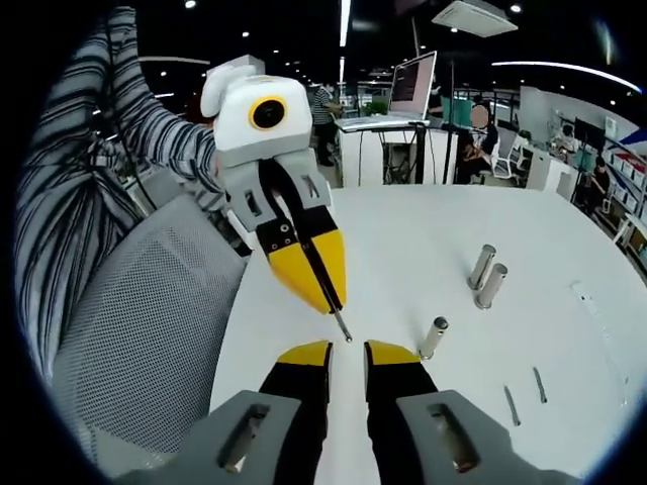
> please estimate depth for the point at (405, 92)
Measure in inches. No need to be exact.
23 inches
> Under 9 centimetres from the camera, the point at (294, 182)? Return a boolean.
False
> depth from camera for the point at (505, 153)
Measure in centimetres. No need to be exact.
167 centimetres
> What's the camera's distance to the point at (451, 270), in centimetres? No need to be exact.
29 centimetres
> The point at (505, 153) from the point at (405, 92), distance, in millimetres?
2050 millimetres
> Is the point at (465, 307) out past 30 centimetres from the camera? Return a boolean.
False
